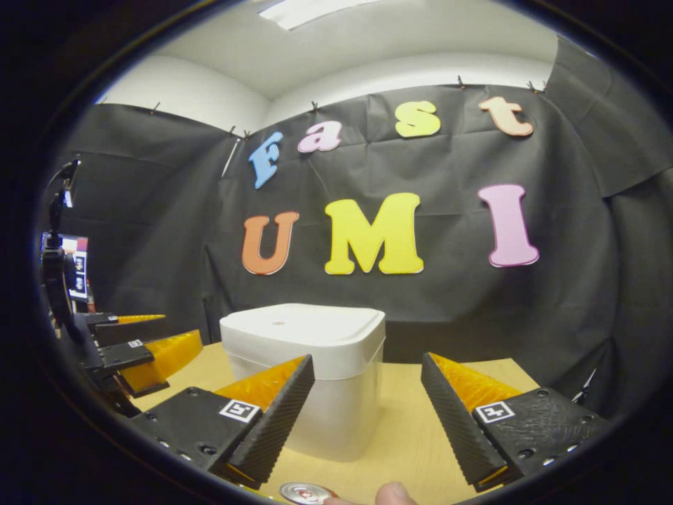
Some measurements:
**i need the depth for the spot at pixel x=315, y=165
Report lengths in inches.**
About 36.3 in

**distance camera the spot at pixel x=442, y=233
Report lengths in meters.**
About 0.640 m

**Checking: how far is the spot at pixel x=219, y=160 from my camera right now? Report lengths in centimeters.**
About 119.2 cm

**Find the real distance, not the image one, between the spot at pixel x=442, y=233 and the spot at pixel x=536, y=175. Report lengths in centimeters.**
About 43.4 cm

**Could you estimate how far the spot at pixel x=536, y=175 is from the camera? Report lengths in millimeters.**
About 477 mm

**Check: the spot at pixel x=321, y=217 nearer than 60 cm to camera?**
No

